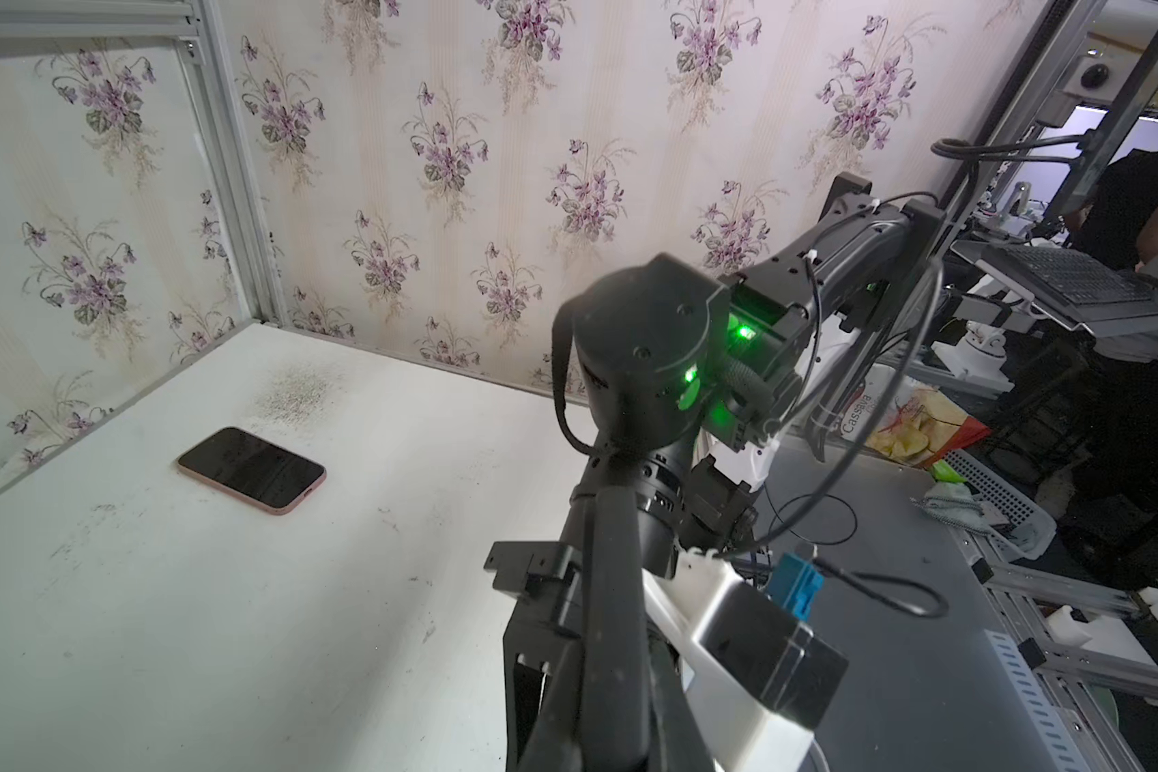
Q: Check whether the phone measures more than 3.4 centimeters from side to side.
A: yes
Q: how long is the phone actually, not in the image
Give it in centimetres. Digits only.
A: 15.5
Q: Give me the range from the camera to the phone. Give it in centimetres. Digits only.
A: 56.5
